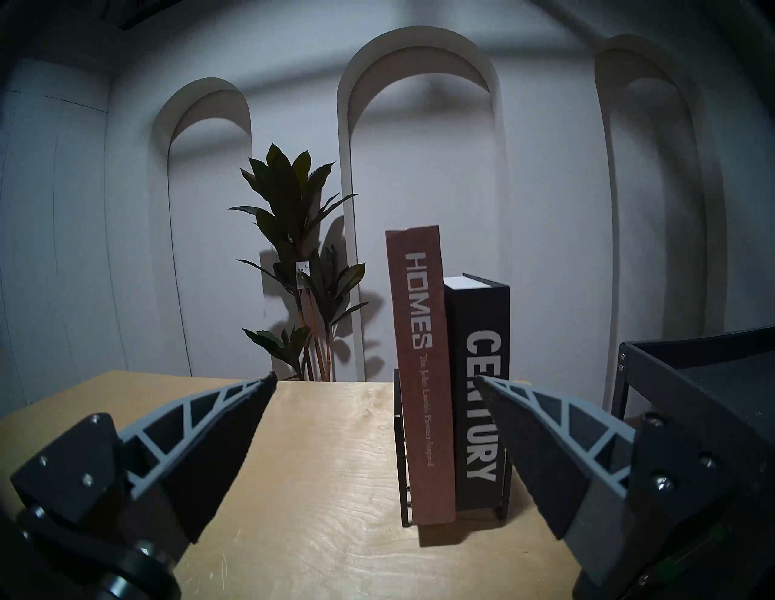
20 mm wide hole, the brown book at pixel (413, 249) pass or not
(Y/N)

N.

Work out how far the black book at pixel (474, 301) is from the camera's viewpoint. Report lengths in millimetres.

Somewhere near 233 mm.

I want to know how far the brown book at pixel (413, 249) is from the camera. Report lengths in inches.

The depth is 8.6 in.

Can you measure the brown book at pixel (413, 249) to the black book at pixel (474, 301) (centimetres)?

The distance is about 6.6 cm.

